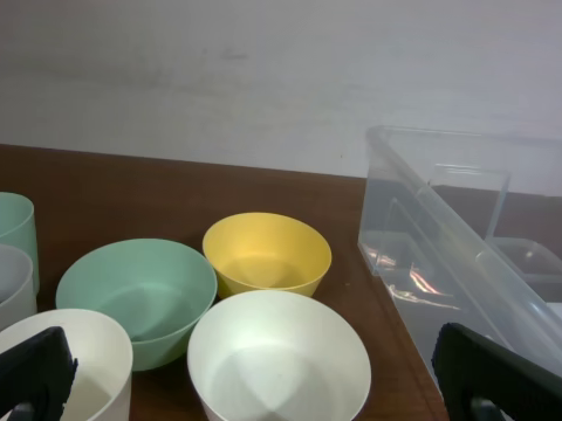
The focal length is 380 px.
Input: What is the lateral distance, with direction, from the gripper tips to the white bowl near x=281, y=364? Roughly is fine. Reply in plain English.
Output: To be in line with the white bowl near x=281, y=364, the fingertips should slide 2 cm right.
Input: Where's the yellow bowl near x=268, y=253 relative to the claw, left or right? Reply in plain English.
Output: With the gripper as reference, the yellow bowl near x=268, y=253 sits to the right.
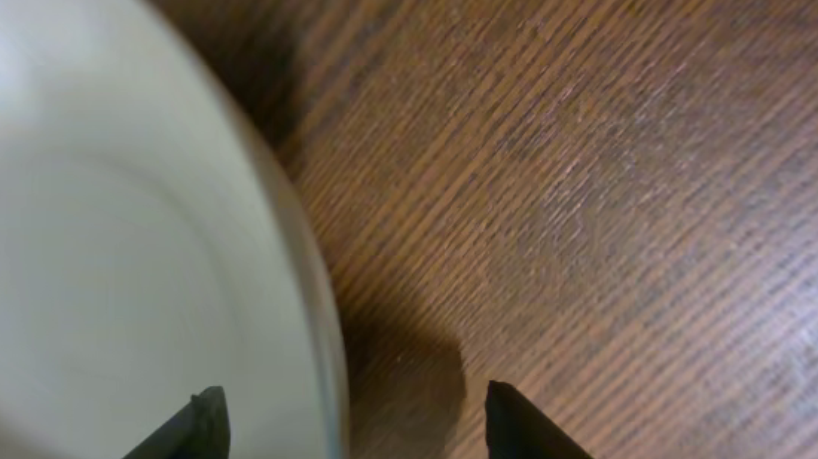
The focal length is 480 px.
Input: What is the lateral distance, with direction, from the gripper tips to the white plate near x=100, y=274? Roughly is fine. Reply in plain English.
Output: To be in line with the white plate, the fingertips should slide 7 cm left.
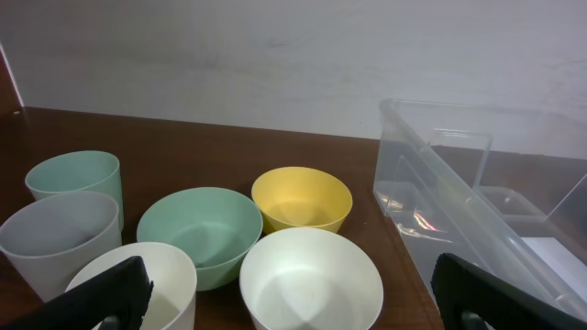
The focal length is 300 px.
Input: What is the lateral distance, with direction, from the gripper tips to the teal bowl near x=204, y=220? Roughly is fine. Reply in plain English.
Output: To be in line with the teal bowl near x=204, y=220, the fingertips should slide 10 cm left.
